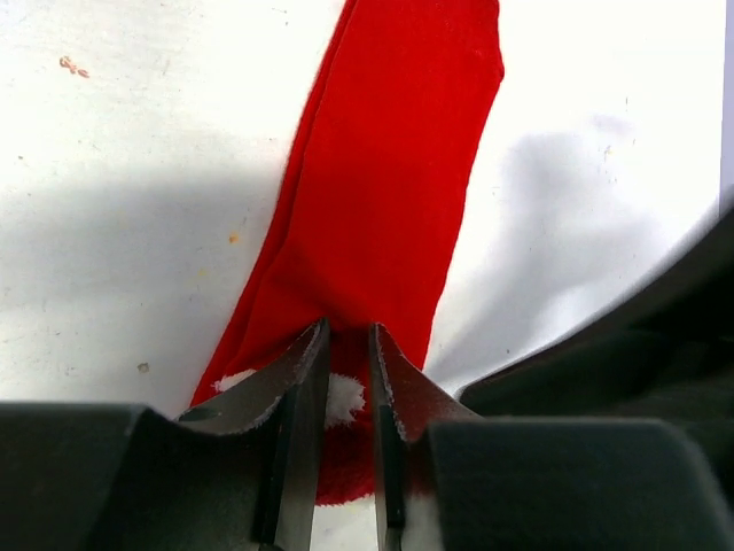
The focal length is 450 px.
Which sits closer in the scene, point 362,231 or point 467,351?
point 362,231

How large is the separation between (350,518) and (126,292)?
0.389ft

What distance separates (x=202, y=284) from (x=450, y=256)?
10.7cm

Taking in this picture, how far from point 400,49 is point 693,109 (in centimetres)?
38.2

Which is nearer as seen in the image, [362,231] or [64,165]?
[64,165]

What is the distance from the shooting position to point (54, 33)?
102 millimetres

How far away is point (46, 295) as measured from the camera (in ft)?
0.34

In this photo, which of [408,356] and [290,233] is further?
[408,356]

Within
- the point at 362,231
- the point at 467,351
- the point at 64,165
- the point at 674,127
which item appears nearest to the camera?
the point at 64,165

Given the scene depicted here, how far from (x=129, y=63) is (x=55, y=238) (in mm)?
47

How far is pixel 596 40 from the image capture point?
275mm

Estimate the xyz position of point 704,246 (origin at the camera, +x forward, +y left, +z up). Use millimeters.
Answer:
(144, -110, 10)

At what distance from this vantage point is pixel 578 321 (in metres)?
0.29

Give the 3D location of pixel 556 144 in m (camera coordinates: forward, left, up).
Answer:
(0.252, -0.108, 0.076)

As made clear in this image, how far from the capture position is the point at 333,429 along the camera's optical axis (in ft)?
0.50

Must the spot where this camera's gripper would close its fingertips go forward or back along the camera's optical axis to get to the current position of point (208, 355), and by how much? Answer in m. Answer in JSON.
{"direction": "back", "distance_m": 0.018}

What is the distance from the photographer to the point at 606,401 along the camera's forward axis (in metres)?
0.16

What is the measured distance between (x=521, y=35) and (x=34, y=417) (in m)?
0.25

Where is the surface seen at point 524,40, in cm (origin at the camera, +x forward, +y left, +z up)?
(22.4, -8.0, 12.0)

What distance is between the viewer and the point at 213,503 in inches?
1.78

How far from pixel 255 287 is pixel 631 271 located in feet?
1.01

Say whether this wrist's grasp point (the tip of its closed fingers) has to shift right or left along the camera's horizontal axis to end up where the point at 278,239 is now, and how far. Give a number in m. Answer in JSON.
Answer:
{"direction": "left", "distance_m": 0.022}

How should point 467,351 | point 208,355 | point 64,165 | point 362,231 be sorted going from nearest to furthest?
point 64,165, point 208,355, point 362,231, point 467,351

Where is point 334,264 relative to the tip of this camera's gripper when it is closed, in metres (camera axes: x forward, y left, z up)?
(0.003, 0.005, 0.022)

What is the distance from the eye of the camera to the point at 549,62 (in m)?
0.24

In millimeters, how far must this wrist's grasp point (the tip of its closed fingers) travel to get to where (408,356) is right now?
42

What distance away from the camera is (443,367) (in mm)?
201
